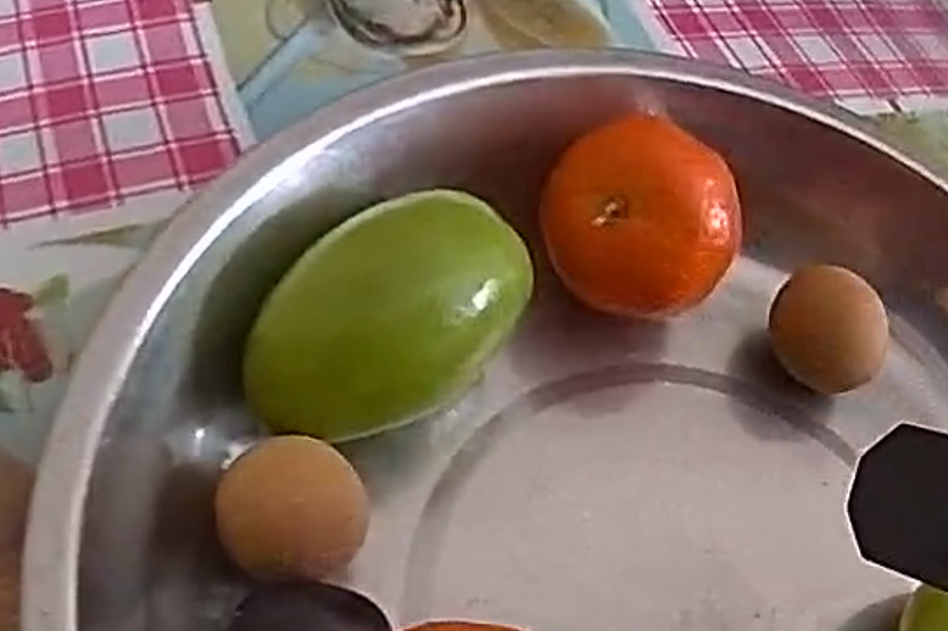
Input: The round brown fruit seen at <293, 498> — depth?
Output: approximately 17.3 cm
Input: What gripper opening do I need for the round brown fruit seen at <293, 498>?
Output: approximately 2.5 cm
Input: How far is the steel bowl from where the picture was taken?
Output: approximately 20.9 cm
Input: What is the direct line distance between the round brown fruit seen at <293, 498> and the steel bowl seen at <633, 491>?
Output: approximately 7.1 cm
